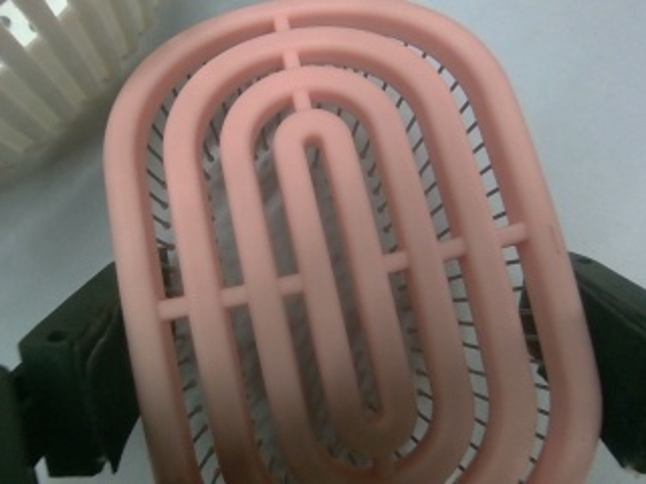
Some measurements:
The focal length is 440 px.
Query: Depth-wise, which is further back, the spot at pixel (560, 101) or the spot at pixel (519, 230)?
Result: spot at pixel (560, 101)
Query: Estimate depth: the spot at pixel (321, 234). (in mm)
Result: 70
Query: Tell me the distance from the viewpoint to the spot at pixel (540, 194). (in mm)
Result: 71
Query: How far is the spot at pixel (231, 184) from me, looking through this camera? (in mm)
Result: 69
